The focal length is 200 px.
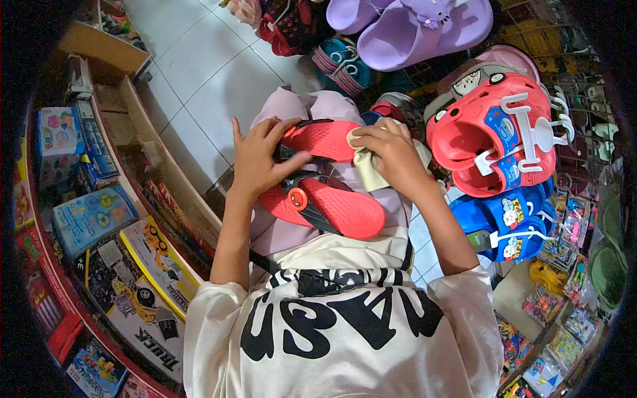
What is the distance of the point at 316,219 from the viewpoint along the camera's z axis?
30.9 cm

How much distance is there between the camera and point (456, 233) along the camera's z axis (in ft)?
0.896

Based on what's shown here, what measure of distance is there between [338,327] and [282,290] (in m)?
0.100

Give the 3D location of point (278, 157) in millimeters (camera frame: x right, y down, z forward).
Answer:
(-67, -70, 289)

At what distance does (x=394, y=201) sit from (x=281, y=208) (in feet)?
0.686

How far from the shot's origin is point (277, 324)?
0.192 m

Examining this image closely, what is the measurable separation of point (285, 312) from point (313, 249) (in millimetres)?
154

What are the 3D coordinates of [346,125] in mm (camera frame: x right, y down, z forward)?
(39, -138, 332)

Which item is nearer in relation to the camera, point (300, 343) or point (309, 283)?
point (300, 343)

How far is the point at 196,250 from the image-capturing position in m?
0.536

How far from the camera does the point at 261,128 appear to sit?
28.3cm

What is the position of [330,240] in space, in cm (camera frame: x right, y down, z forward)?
(1.2, 6.3, 35.9)

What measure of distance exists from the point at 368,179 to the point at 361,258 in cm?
13.1

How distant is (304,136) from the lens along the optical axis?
33.3 centimetres

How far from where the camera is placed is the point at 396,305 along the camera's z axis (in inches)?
7.91

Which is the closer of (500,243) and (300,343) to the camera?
(300,343)

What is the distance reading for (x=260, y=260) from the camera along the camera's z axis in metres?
0.364

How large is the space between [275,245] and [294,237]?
37 millimetres

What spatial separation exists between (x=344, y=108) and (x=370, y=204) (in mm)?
187

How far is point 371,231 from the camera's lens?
311mm
